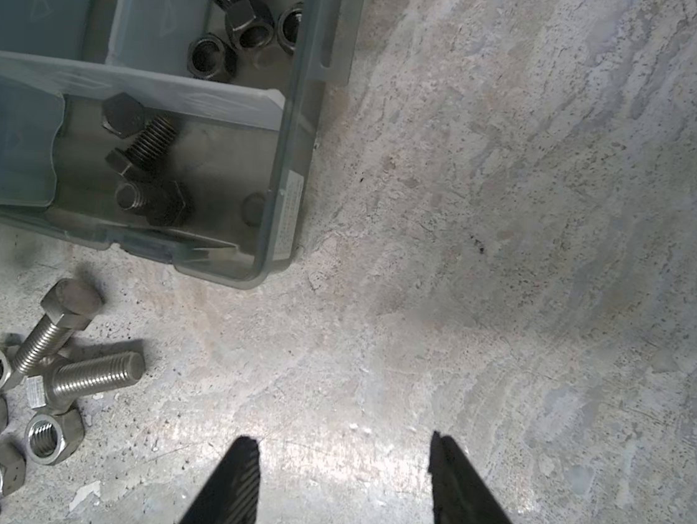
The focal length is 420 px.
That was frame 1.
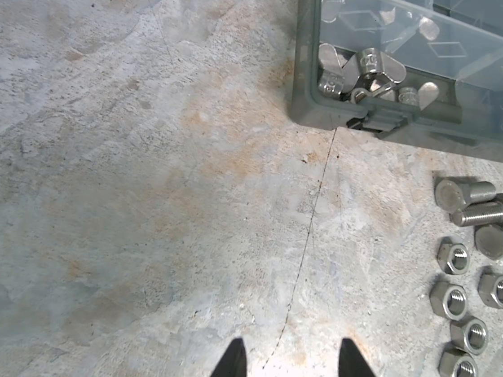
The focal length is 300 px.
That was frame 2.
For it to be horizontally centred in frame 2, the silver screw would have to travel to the left.
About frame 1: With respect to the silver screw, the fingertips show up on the right side of the frame.
